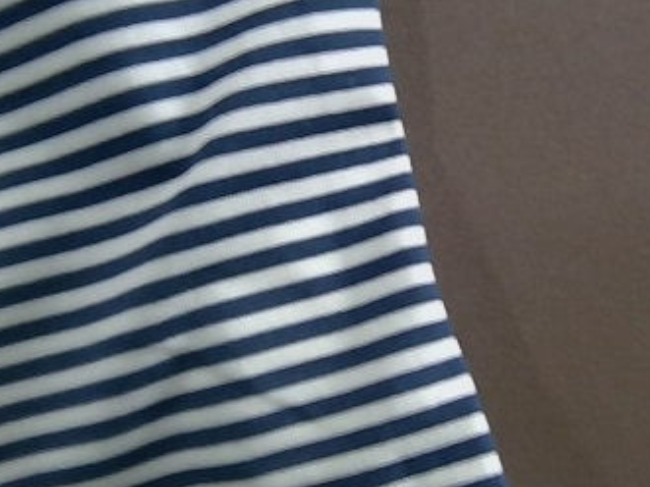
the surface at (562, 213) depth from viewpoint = 5.9 in
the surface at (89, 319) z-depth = 5.9 in
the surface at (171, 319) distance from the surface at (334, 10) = 2.2 in
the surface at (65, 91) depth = 5.9 in
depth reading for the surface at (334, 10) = 5.7 in
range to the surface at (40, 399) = 6.0 in
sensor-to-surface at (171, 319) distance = 5.7 in
